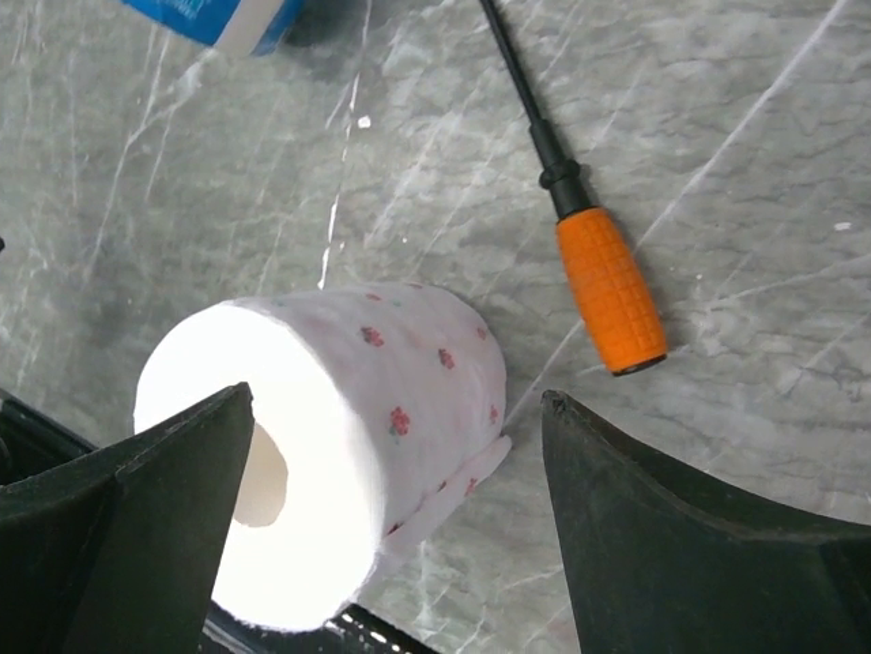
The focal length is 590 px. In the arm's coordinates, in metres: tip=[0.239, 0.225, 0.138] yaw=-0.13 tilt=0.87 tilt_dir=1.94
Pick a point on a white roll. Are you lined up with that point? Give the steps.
White roll: pixel (369, 361)
Spot straight below the gripper: (546, 333)
Error right in the image ≈ -0.027 m
Error up in the image ≈ 0.000 m
Image right, in the arm's axes = (cos(yaw), sin(yaw)) = (cos(-0.13), sin(-0.13)) = (0.992, -0.130)
Image up, in the arm's axes = (-sin(yaw), cos(yaw)) = (0.130, 0.992)
Move = error right * image right + error up * image up = -0.027 * (0.992, -0.130) + 0.000 * (0.130, 0.992) = (-0.027, 0.004) m
Target = tip + move = (0.239, 0.225) + (-0.027, 0.004) = (0.212, 0.229) m
Distance to move = sqrt((-0.027)^2 + 0.004^2) = 0.027 m
Lined up (within 0.02 m)? 0.027 >= 0.02, so no
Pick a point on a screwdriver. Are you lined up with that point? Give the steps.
Screwdriver: pixel (606, 279)
Spot straight below the gripper: (546, 333)
Error right in the image ≈ 0.030 m
Error up in the image ≈ 0.025 m
Image right, in the arm's axes = (cos(yaw), sin(yaw)) = (cos(-0.13), sin(-0.13)) = (0.992, -0.130)
Image up, in the arm's axes = (-sin(yaw), cos(yaw)) = (0.130, 0.992)
Move = error right * image right + error up * image up = 0.030 * (0.992, -0.130) + 0.025 * (0.130, 0.992) = (0.033, 0.021) m
Target = tip + move = (0.239, 0.225) + (0.033, 0.021) = (0.272, 0.246) m
Distance to move = sqrt(0.033^2 + 0.021^2) = 0.039 m
Lined up (within 0.02 m)? 0.039 >= 0.02, so no
